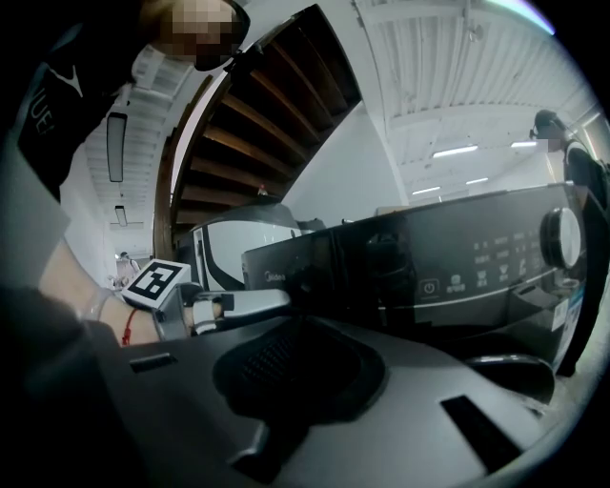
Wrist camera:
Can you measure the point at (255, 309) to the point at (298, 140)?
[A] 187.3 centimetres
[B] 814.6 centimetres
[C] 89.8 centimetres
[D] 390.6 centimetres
A
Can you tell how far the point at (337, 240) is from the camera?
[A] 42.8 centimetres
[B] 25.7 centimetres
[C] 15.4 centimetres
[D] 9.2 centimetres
C
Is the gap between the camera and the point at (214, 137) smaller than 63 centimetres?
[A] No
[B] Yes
A
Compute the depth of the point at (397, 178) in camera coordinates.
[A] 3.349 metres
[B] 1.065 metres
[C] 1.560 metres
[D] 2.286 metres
C
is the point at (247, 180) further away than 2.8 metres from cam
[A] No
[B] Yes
A
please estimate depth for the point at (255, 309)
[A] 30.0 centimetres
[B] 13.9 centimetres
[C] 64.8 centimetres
B
